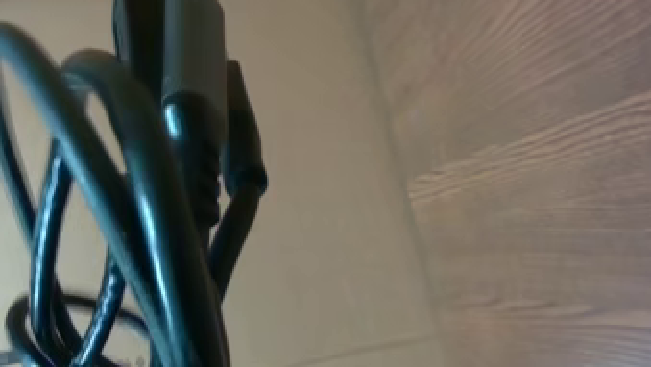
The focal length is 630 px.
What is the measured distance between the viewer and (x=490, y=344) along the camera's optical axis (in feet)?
2.63

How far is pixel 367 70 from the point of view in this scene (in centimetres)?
99.1

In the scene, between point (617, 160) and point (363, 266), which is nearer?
point (617, 160)

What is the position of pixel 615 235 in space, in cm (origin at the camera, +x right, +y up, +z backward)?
(22.9, -4.3, -55.2)

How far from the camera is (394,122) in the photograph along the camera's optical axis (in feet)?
3.12

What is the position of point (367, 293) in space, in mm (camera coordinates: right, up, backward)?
(58, -162, -941)

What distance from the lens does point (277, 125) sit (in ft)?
3.12

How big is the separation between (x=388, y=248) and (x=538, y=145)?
0.37 m

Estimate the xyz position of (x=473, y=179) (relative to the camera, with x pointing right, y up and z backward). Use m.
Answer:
(0.164, 0.004, -0.756)

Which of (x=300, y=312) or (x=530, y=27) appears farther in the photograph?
(x=300, y=312)

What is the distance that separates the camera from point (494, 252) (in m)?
0.75

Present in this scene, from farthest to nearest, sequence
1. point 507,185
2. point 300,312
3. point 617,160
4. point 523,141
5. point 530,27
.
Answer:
point 300,312
point 507,185
point 523,141
point 530,27
point 617,160

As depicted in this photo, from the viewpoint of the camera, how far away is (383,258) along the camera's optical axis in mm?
952

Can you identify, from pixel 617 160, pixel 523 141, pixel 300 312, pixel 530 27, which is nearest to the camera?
pixel 617 160

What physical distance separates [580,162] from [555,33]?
0.361ft

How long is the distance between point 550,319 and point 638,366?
0.11 metres

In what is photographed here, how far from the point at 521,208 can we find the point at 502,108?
103 mm

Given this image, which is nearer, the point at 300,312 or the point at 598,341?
the point at 598,341

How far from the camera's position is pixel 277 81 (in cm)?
96.2

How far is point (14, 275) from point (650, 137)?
2.569ft

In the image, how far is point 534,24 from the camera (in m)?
0.59

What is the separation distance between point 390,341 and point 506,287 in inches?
10.00

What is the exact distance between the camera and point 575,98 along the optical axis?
1.848ft
